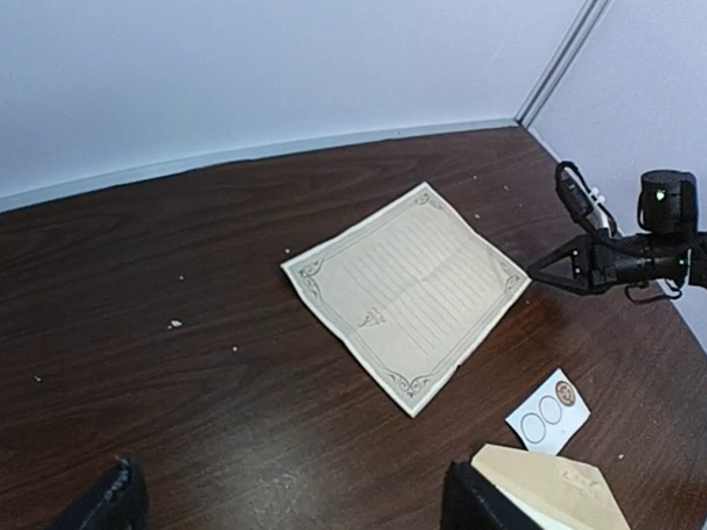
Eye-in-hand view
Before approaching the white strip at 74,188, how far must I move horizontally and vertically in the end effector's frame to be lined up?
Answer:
23.3 cm to the left, 3.7 cm down
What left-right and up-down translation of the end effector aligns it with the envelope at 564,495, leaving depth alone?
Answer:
25.5 cm to the right, 26.0 cm down
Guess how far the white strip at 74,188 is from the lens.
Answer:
44.6 cm
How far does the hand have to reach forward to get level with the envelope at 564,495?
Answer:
15.2 cm
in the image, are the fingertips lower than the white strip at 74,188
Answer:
yes
